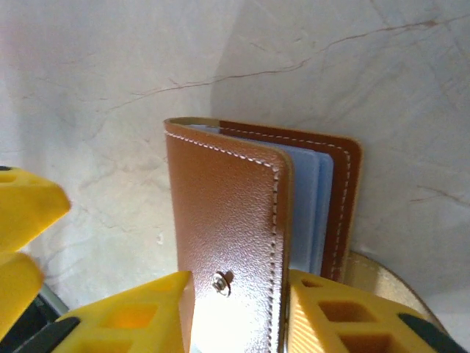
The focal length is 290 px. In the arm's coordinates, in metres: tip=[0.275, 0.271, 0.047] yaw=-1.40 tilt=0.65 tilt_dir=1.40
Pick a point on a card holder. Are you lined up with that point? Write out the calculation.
Card holder: at (228, 220)
Going straight down, the gripper lands at: (241, 281)
Offset right in the picture ~ -0.007 m
Offset up in the picture ~ 0.019 m
Picture right, in the arm's axes = (cos(yaw), sin(yaw)) = (cos(-1.40), sin(-1.40)) = (0.170, -0.985)
Picture up, in the arm's axes = (-sin(yaw), cos(yaw)) = (0.985, 0.170)
Move = offset right * picture right + offset up * picture up = -0.007 * (0.170, -0.985) + 0.019 * (0.985, 0.170) = (0.018, 0.010) m
New position = tip + move = (0.275, 0.271) + (0.018, 0.010) = (0.293, 0.281) m
Length of the move = sqrt(0.018**2 + 0.010**2) = 0.021 m
Lined up (within 0.02 m)? 0.021 >= 0.02, so no
